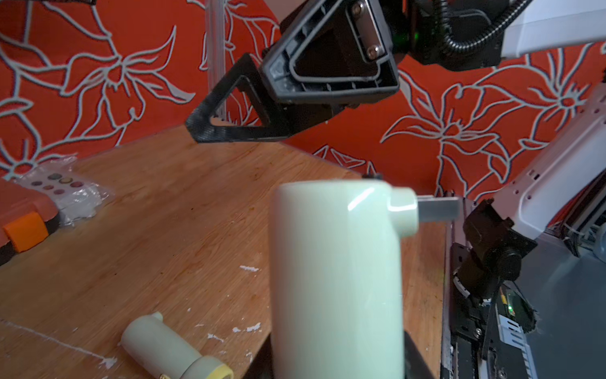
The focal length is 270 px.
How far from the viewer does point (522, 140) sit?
57.0cm

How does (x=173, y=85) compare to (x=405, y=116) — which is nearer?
(x=405, y=116)

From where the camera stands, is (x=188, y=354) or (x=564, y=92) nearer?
(x=188, y=354)

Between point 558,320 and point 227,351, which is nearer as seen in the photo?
point 227,351

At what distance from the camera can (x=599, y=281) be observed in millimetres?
481

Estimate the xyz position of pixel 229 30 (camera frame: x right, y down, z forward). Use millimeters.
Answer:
(-200, -417, 797)

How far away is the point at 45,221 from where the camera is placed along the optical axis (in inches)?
16.47

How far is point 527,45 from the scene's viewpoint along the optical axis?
0.21m

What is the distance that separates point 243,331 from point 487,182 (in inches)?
25.51

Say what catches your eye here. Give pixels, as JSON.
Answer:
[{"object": "flashlight", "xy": [337, 292]}]

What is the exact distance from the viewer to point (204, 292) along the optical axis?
38.6 centimetres

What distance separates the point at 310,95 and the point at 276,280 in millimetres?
112

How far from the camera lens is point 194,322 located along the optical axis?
35.3 centimetres

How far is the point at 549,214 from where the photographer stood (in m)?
0.32

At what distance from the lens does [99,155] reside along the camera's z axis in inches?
23.99

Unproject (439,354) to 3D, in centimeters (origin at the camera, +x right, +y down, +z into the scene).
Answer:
(18.3, 20.7, 34.1)

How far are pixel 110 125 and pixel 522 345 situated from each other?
86.5 cm

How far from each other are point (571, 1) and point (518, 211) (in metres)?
0.23
